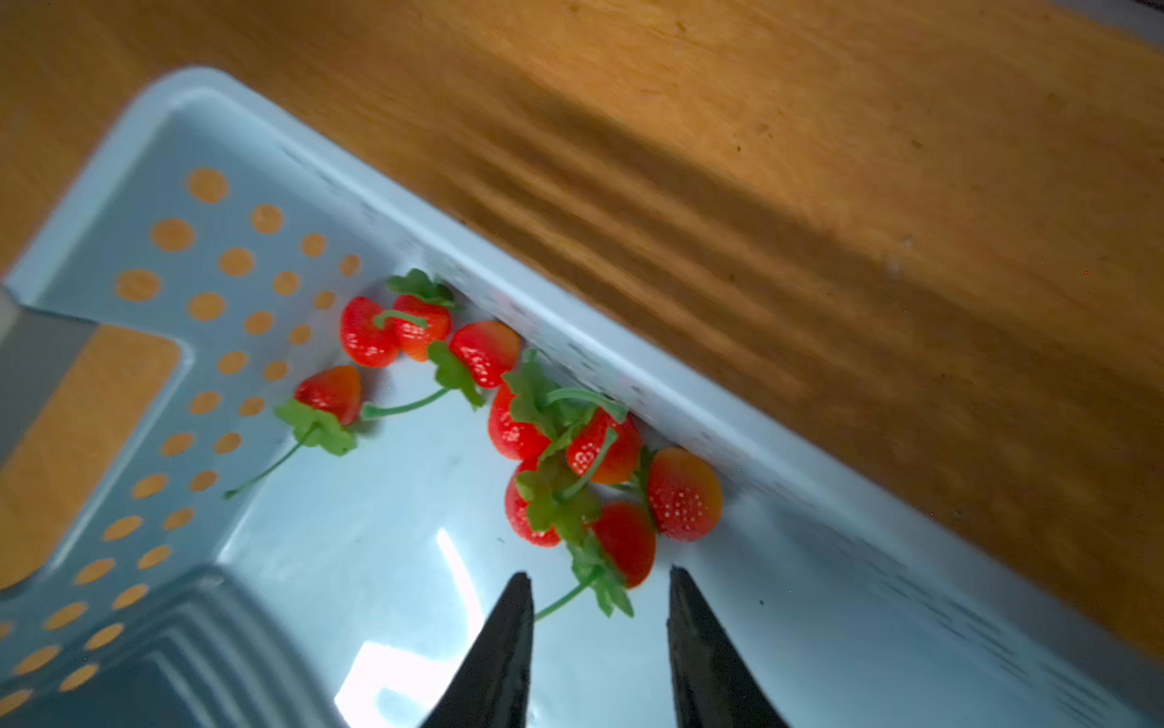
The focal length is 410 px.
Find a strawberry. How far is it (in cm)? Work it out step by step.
Pixel: (685, 494)
Endpoints: (649, 506), (718, 480)
Size in the image = sqrt((718 - 649)^2 + (506 - 480)^2) = 74 px
True size ≈ 2.3 cm
Distance = focal length * true size / size in the image = 410 * 2.3 / 74 = 12.7 cm
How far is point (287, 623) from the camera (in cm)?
15.4
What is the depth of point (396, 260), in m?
0.161
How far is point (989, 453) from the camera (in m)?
0.125
